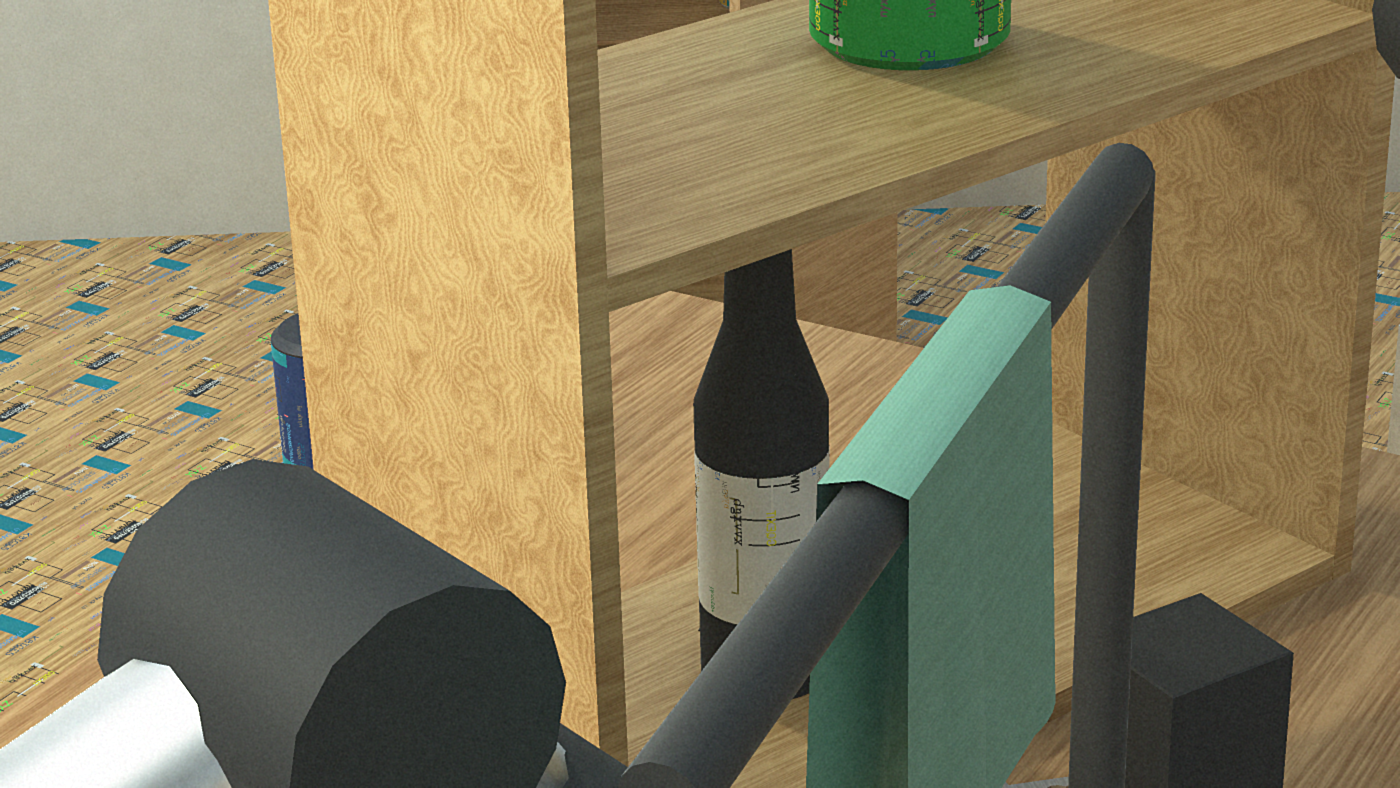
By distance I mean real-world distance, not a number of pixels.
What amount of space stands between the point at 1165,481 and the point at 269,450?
200.4 cm

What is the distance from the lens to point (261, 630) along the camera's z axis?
83.2 centimetres

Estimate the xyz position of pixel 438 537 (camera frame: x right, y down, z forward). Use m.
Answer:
(-0.107, 0.059, 1.145)

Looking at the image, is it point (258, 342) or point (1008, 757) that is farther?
point (258, 342)

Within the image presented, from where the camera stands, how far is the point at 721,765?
62.2 cm

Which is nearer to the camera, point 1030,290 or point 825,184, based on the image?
point 1030,290

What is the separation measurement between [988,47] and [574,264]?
0.287m

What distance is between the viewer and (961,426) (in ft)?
2.476

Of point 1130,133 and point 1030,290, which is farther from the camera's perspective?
point 1130,133

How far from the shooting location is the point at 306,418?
135.3 centimetres

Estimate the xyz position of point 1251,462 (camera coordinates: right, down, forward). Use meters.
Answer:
(0.277, 0.034, 1.402)

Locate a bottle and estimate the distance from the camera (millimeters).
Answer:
(755,447), 1211 millimeters

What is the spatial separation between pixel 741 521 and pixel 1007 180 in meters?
2.738

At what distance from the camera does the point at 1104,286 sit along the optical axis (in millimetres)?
955

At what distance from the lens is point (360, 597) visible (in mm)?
824

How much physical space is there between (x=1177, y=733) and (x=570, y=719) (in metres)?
0.245

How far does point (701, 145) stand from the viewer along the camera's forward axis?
1130 mm

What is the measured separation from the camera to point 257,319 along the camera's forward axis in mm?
3645
